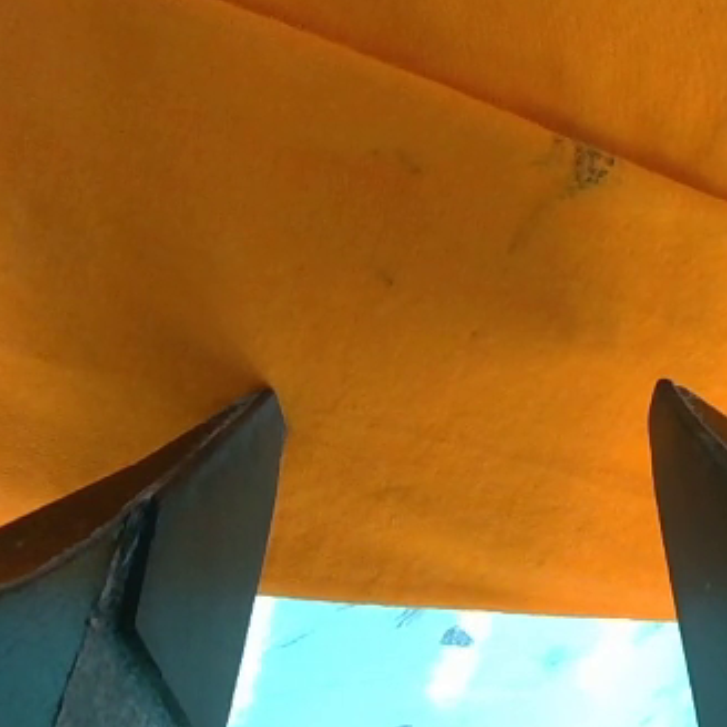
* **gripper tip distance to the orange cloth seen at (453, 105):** 2.0 inches
